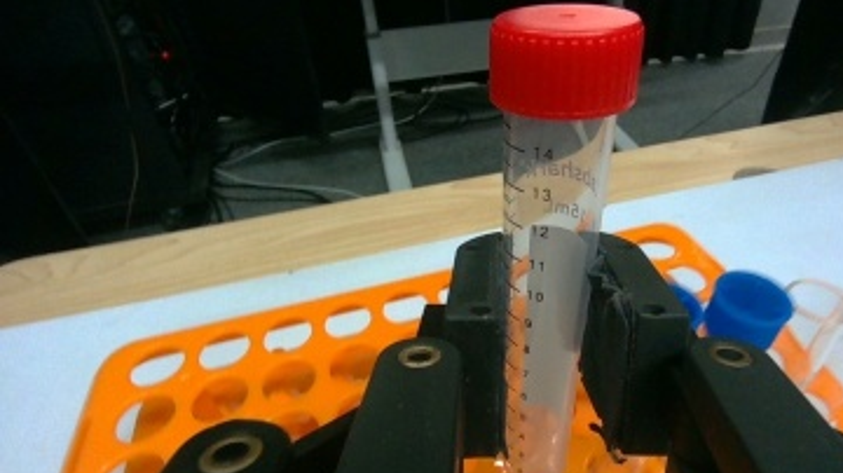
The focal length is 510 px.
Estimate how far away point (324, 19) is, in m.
1.769
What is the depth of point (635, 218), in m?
0.327
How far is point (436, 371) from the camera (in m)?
0.068
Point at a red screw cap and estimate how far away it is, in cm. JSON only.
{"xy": [563, 45], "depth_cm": 5.5}
